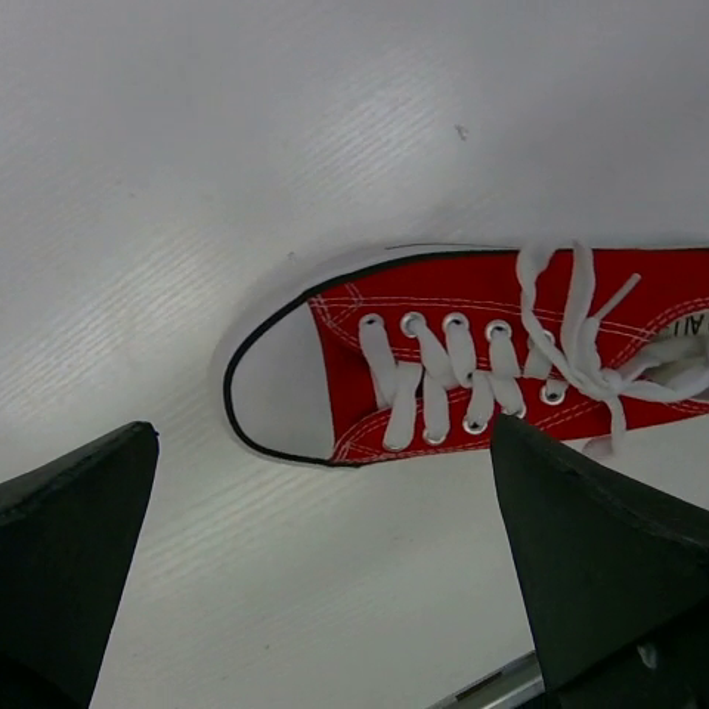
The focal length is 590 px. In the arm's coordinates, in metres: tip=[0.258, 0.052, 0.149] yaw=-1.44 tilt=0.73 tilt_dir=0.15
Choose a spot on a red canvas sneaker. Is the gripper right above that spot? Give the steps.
Red canvas sneaker: pixel (390, 358)
Spot straight below the gripper: (334, 378)
Gap right in the image: about 0.022 m
Gap up in the image: about 0.008 m
Image right, in the arm's axes = (cos(yaw), sin(yaw)) = (cos(-1.44), sin(-1.44)) = (0.130, -0.991)
Image up, in the arm's axes = (-sin(yaw), cos(yaw)) = (0.991, 0.130)
Move = gap right * image right + gap up * image up = 0.022 * (0.130, -0.991) + 0.008 * (0.991, 0.130) = (0.011, -0.021) m
Target = tip + move = (0.258, 0.052) + (0.011, -0.021) = (0.269, 0.031) m
Length of the move = sqrt(0.011^2 + (-0.021)^2) = 0.024 m
Lined up (within 0.02 m)? 0.024 >= 0.02, so no
